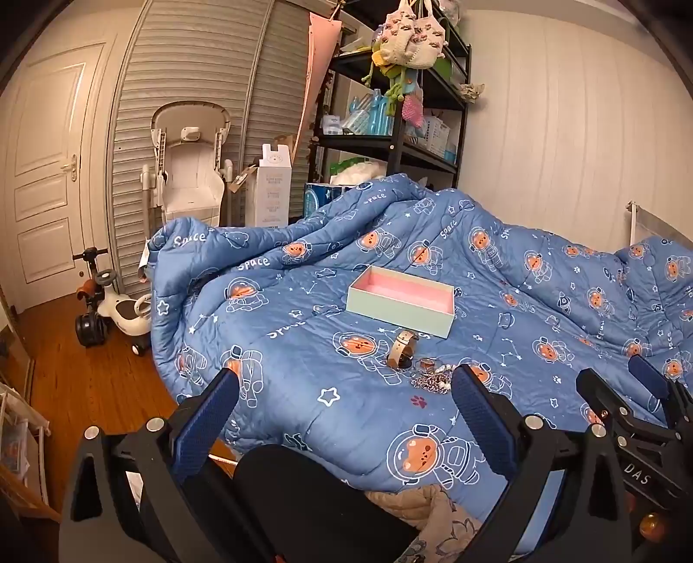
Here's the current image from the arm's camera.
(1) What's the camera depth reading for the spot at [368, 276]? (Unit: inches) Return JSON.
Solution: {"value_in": 24.1}
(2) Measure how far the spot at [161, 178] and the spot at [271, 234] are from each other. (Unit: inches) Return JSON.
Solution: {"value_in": 39.0}
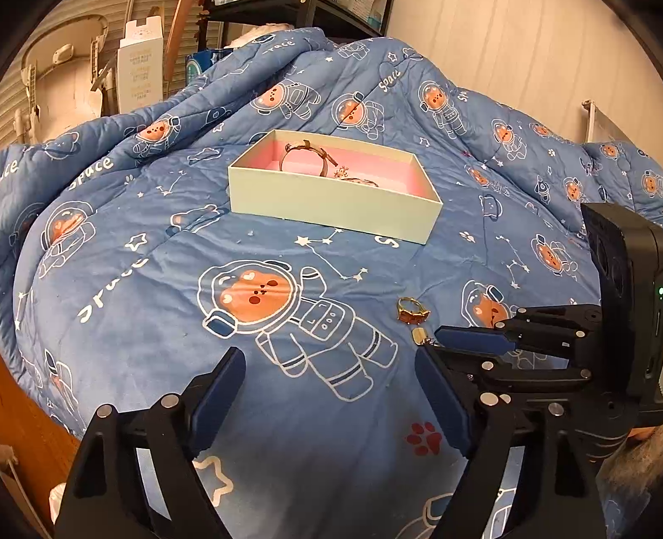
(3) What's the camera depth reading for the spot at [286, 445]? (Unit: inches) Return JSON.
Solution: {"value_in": 3.9}
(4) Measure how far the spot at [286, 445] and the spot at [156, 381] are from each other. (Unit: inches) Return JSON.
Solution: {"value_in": 3.0}
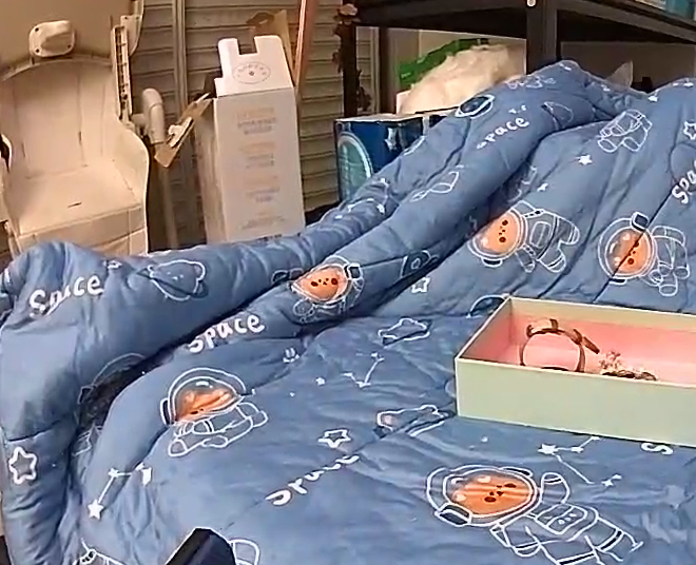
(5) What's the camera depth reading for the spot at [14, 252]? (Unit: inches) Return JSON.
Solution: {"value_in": 51.5}
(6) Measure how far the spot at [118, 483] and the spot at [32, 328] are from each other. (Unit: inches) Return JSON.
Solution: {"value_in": 6.3}
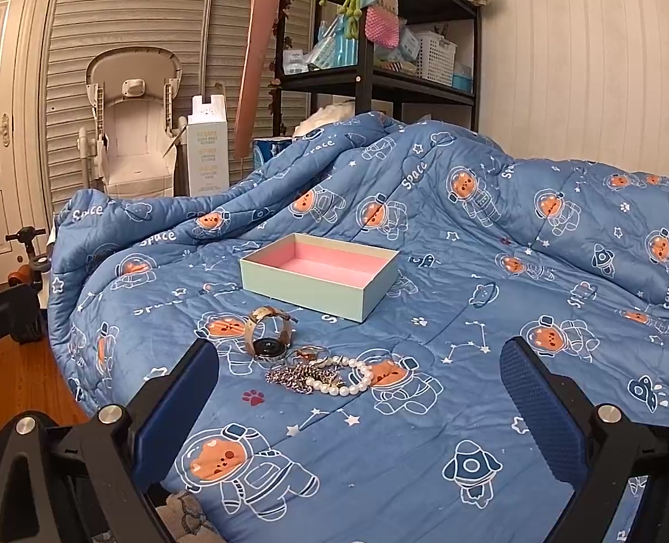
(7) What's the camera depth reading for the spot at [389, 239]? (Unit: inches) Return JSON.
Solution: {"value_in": 26.6}
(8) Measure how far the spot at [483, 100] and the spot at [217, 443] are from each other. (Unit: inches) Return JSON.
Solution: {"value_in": 66.1}
